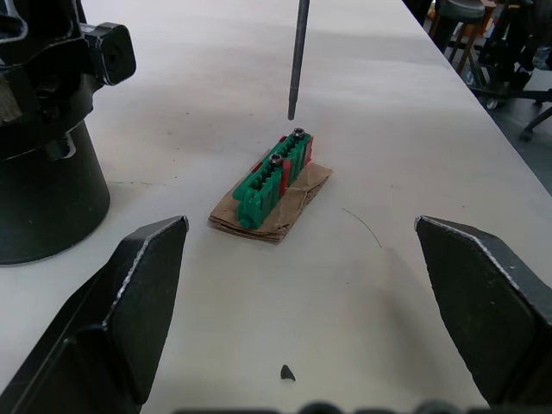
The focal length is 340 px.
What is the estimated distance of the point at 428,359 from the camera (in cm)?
9.2

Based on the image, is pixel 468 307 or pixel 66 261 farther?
pixel 66 261

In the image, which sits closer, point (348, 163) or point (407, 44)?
point (348, 163)

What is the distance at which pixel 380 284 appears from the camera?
0.359 ft

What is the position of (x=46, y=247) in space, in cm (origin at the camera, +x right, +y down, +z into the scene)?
(-7.2, 1.3, 10.5)

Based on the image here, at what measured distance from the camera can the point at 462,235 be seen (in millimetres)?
78

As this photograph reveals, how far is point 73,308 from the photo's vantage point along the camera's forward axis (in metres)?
0.061

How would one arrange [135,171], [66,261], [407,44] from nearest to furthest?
1. [66,261]
2. [135,171]
3. [407,44]

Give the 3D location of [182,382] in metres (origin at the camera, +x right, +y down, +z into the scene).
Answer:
(-0.023, 0.044, 0.084)

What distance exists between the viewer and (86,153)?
10.7 centimetres

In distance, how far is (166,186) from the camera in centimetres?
13.8

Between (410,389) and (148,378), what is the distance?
0.210 feet

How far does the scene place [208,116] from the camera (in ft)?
0.595

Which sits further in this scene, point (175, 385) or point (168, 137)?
point (168, 137)

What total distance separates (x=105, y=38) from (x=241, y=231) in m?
0.070

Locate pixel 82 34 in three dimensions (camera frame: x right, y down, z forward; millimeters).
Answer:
(-45, -40, 78)

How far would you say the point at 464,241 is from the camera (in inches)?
3.04

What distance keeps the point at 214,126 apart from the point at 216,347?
11.6 centimetres

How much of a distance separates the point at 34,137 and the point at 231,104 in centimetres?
12.3

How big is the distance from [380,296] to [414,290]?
1.2 centimetres

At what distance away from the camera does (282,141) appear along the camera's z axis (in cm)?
14.6

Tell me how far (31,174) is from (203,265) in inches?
2.13

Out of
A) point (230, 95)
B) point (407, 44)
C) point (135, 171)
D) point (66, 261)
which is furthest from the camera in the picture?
point (407, 44)
